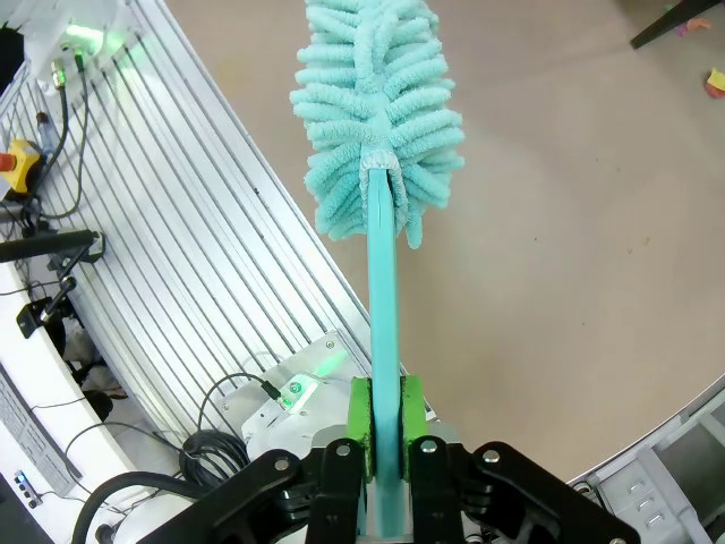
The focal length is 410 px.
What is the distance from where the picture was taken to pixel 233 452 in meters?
0.622

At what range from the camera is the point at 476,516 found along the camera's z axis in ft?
0.322

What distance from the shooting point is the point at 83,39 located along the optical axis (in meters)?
0.474

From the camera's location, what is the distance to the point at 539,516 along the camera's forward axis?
8.0 cm

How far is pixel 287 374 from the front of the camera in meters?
0.581

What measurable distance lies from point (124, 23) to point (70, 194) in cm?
31.6

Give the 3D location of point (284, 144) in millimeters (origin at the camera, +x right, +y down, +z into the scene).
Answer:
(-75, -135, 386)

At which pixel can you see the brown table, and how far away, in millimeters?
(589, 227), 360 millimeters

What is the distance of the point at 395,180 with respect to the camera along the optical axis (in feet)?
0.438

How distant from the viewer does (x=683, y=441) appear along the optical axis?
3.867 ft

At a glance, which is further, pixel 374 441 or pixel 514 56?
pixel 514 56

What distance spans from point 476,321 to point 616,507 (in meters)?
1.357

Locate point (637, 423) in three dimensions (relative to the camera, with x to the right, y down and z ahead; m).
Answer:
(0.335, 0.172, 0.393)

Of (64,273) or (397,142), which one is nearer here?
(397,142)

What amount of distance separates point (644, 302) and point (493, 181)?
213 mm

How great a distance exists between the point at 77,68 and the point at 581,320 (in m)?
0.821

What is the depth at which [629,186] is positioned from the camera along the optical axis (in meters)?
0.343

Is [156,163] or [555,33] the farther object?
[156,163]

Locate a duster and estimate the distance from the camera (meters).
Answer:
[380,102], 0.130 meters
